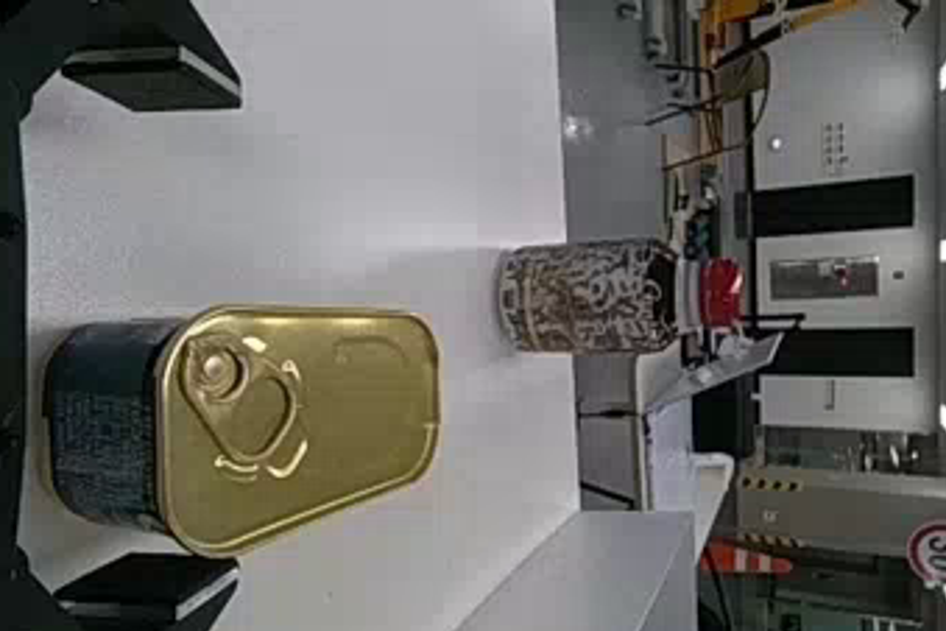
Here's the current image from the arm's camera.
how long the tin at (244, 417) in real life
Answer in feet. Format: JSON
Answer: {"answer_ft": 0.3}
